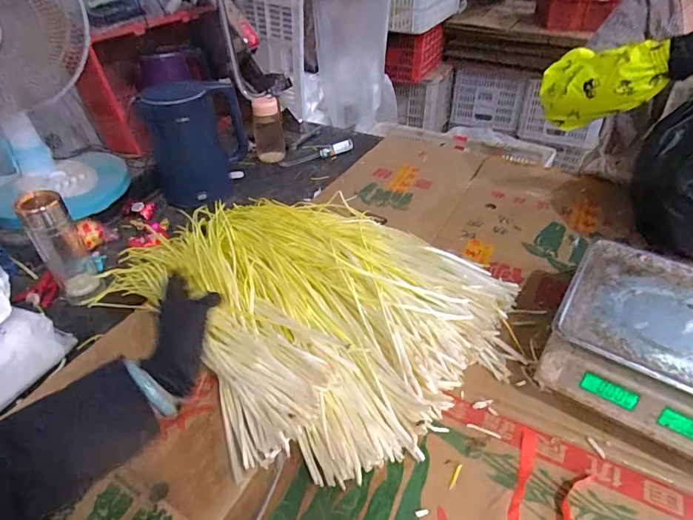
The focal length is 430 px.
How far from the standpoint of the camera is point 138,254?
2.784 ft

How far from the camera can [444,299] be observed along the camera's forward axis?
0.65 metres

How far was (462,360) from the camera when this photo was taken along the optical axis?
57.0 cm

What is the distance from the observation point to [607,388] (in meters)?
0.50

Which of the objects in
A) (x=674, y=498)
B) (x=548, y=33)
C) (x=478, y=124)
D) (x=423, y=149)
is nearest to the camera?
(x=674, y=498)

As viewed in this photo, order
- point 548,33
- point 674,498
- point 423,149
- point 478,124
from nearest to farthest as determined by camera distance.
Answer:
point 674,498 < point 423,149 < point 548,33 < point 478,124

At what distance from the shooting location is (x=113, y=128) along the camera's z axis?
118.5 cm

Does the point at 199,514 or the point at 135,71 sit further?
the point at 135,71

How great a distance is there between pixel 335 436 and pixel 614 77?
27.50 inches

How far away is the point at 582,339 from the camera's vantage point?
1.649 feet

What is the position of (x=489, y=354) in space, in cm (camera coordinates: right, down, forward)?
(19.9, 13.2, 59.9)

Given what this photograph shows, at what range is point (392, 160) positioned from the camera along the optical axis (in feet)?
3.55

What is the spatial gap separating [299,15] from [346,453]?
108.1cm

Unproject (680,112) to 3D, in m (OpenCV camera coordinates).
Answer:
(0.531, -0.235, 0.683)

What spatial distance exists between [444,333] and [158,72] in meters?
1.06

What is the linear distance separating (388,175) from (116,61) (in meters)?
0.80

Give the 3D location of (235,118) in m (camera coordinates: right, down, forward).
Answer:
(-0.330, -0.418, 1.270)

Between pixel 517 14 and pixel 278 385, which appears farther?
pixel 517 14

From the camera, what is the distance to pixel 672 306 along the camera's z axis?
1.813 ft

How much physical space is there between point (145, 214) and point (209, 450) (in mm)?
620

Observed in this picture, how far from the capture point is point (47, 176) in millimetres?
921

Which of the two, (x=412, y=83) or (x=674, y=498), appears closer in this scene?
(x=674, y=498)

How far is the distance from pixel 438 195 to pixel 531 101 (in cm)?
154.9
